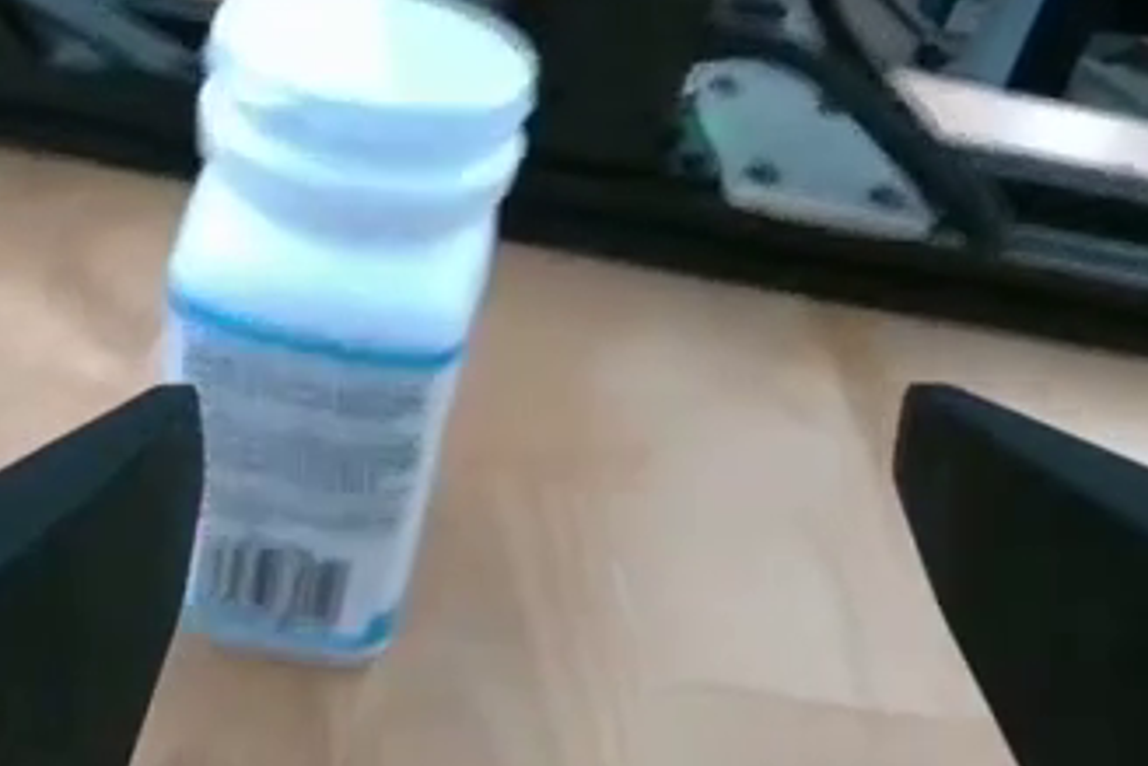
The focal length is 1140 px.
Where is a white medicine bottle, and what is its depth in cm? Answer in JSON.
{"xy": [334, 313], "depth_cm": 12.6}
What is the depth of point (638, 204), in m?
0.258
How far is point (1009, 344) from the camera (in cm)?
26.6
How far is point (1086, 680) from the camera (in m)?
0.080
